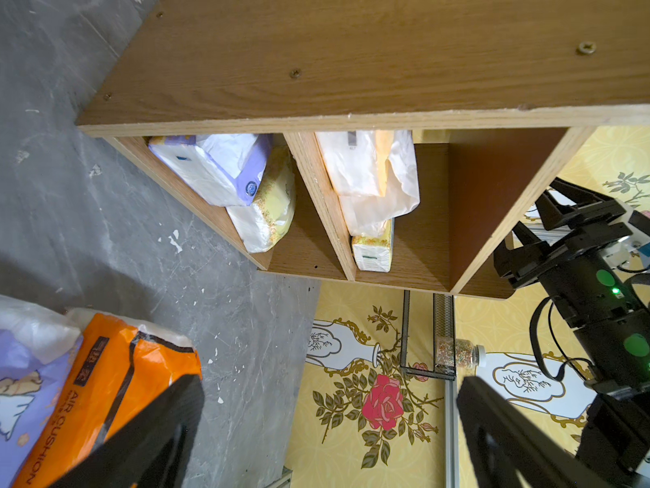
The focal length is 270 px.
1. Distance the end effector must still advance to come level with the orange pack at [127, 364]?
6.2 centimeters
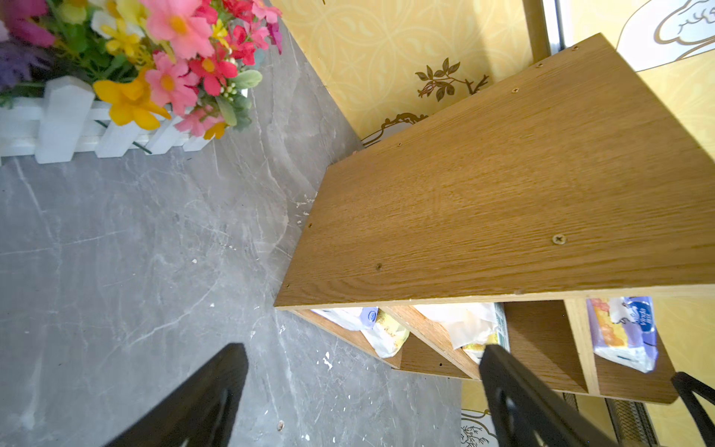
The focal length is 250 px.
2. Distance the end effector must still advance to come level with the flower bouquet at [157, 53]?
9.7 centimeters
